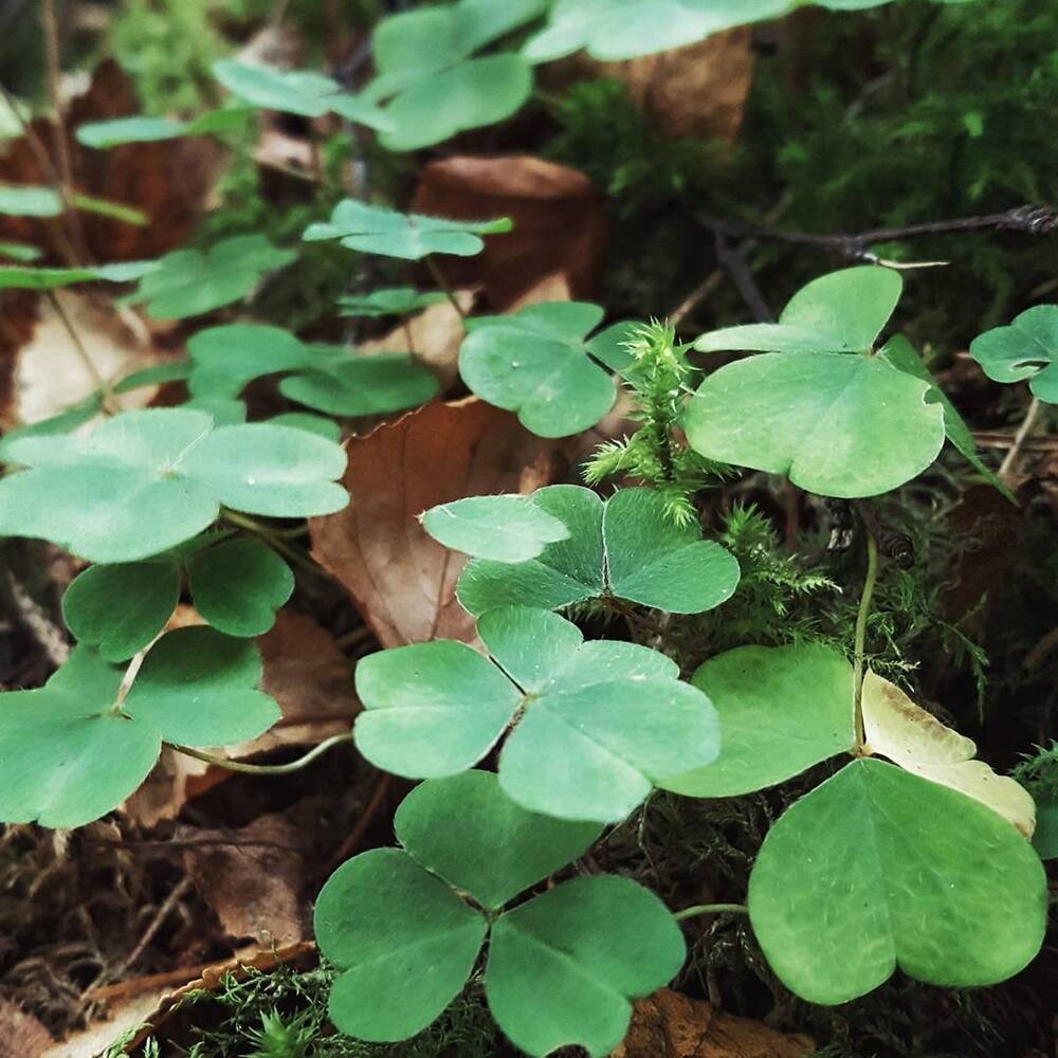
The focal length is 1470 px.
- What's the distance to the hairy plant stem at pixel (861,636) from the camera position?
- 0.15 metres
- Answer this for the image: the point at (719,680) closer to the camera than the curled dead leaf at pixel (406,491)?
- Yes
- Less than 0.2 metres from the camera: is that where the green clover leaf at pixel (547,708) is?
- Yes
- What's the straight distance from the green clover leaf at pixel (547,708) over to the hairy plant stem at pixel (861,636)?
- 0.04 metres
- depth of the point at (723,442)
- 0.16 metres
